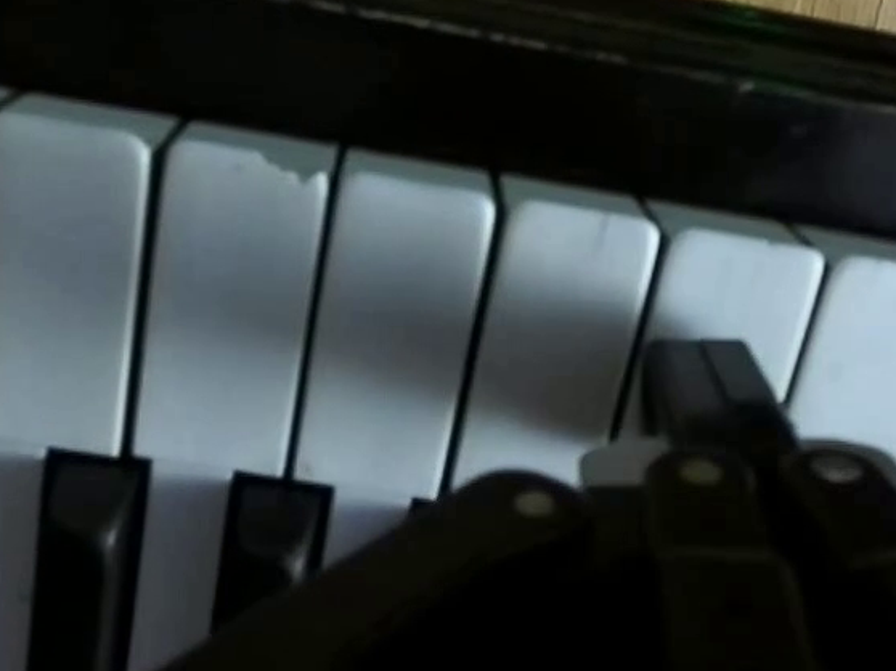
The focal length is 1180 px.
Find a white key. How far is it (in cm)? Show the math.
Position in the image: (415, 209)
Opposite edges: (312, 351), (462, 377)
Size in the image = √((462 - 312)² + (377 - 351)²) = 152 px
True size ≈ 2.2 cm
Distance from the camera = focal length × true size / size in the image = 1180 × 2.2 / 152 = 17.1 cm
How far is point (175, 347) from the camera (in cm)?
16.6
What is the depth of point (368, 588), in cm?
10.6
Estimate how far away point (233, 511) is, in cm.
17.2
